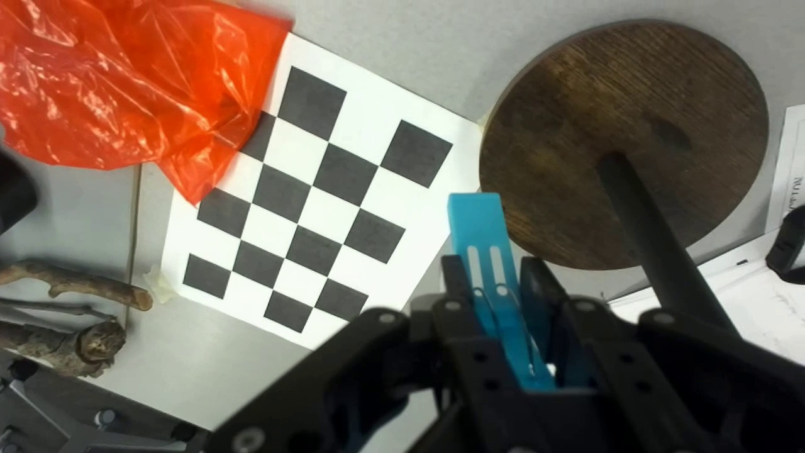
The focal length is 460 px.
### In this wrist-camera shot, is the orange plastic bag located at column 126, row 81 to the right or the left of the light-blue clip?
Left.

### The orange plastic bag located at column 126, row 81 is fixed in place. Closer to the camera or farther from it: which way does the light-blue clip have to go to reach it?
Farther.

### Quick one: in the image, is the orange plastic bag located at column 126, row 81 down or up from the light-blue clip?
Up.

